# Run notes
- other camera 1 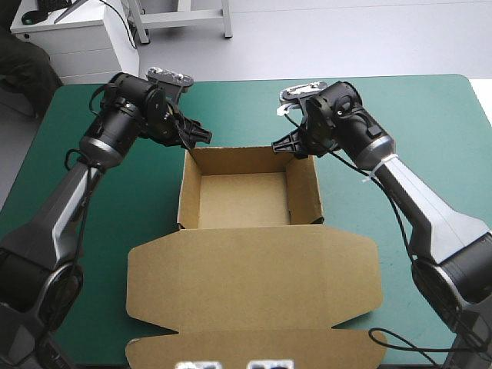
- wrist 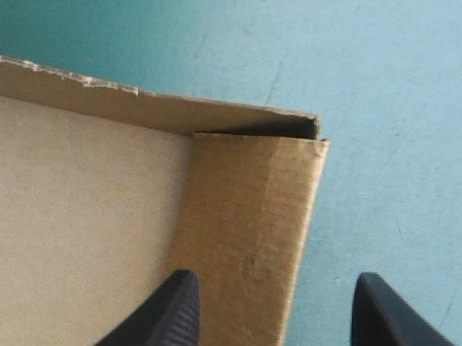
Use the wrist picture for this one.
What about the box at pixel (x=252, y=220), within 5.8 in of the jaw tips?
Yep
